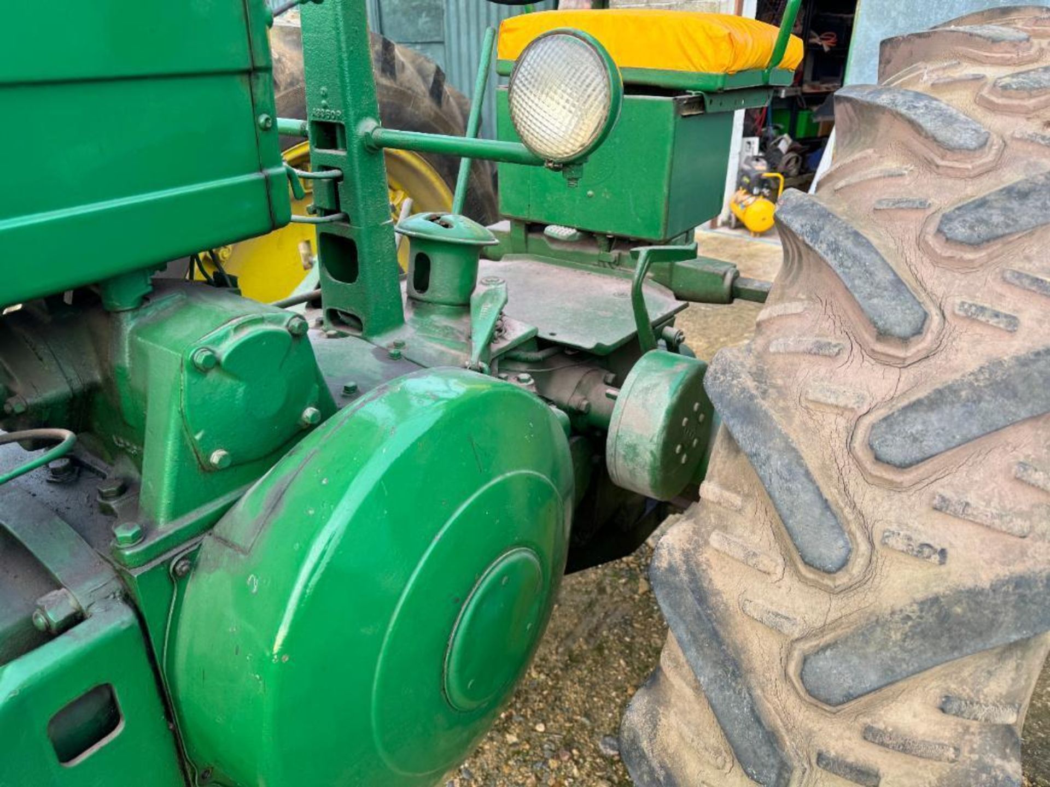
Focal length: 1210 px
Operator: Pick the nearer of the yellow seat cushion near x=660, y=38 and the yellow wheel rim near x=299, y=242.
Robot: the yellow seat cushion
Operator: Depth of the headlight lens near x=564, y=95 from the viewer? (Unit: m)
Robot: 1.40 metres
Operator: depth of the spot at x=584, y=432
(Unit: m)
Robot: 1.86 metres
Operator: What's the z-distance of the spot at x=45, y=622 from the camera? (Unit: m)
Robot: 1.27 metres
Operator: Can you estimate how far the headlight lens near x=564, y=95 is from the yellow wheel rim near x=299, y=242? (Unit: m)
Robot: 1.20 metres
